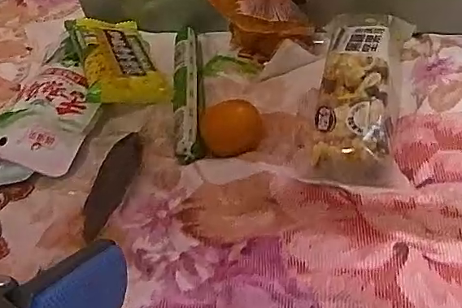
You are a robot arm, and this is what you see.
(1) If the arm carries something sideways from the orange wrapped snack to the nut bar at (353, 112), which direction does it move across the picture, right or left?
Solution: right
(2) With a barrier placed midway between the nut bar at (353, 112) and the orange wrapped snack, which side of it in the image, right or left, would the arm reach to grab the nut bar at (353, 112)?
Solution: right
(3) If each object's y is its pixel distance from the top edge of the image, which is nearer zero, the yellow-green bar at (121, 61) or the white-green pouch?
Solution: the yellow-green bar
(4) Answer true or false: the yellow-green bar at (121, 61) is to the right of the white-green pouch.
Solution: true
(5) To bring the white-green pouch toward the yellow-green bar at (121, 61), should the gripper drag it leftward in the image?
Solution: no
